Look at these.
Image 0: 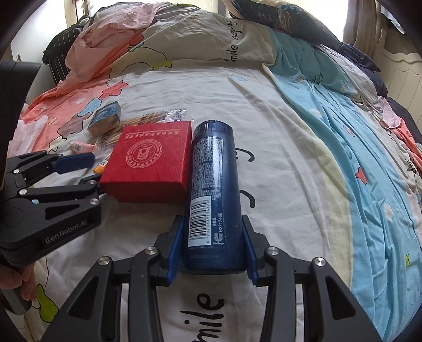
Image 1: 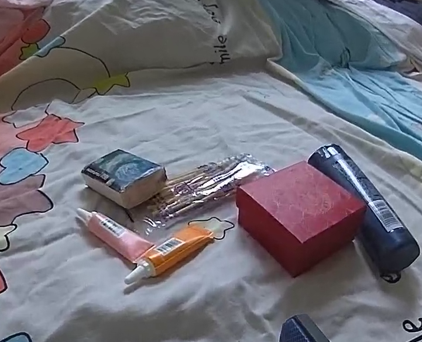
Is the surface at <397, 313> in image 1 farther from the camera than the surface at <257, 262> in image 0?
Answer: Yep
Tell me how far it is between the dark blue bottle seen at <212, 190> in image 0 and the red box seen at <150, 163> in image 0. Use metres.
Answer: 0.050 m
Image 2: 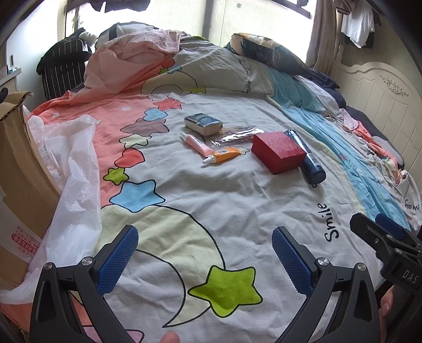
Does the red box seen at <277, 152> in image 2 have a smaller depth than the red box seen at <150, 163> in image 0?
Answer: Nope
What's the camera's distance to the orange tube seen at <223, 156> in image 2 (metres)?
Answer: 0.239 m
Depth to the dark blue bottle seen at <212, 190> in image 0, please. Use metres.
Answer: 0.104 m
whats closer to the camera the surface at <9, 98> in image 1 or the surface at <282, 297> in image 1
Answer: The surface at <282, 297> in image 1
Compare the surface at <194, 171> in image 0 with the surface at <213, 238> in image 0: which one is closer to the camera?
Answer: The surface at <213, 238> in image 0
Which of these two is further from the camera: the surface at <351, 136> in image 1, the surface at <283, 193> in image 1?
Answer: The surface at <351, 136> in image 1
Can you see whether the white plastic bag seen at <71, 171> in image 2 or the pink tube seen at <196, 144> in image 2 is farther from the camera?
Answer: The pink tube
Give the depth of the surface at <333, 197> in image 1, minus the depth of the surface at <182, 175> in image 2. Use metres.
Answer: 0.037 m
